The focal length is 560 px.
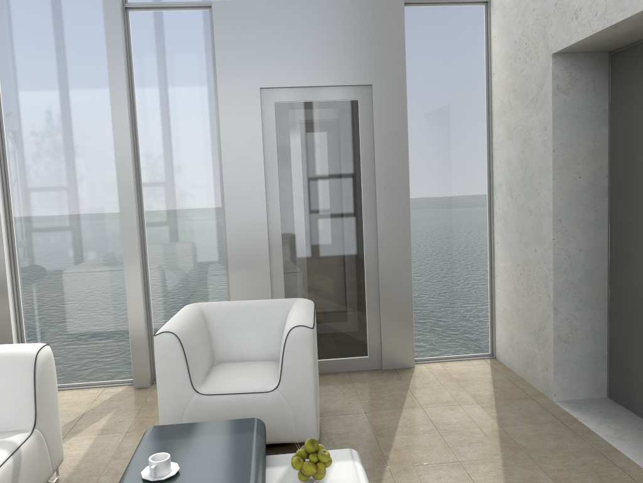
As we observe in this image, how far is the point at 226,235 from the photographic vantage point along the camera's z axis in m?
3.99

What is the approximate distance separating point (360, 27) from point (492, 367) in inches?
104

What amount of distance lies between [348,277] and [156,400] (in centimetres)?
159

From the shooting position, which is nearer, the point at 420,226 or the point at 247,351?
the point at 247,351

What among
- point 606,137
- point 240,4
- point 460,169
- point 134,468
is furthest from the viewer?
point 460,169

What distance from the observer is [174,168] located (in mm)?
4029

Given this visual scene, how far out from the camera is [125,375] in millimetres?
4132

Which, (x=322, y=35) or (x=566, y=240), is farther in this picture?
(x=322, y=35)

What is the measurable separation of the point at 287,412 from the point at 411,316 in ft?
5.29

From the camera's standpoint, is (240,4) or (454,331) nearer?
(240,4)

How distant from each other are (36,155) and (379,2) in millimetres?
2656

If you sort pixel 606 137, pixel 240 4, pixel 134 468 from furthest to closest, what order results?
pixel 240 4
pixel 606 137
pixel 134 468

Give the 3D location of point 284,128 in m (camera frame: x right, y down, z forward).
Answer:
(-0.27, -0.81, 3.99)

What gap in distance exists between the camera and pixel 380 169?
405 centimetres

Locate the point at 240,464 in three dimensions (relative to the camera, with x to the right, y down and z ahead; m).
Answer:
(-0.30, 0.82, 2.05)

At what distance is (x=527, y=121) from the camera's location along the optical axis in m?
3.60

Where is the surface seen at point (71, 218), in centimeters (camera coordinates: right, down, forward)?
(-180, -16, 400)

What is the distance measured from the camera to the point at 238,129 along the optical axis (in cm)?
393

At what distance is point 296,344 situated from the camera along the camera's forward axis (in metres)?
2.80

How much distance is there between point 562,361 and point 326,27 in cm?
271

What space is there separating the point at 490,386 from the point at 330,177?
1.82m

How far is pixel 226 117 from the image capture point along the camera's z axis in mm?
3915

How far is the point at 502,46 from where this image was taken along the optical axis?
3.93m
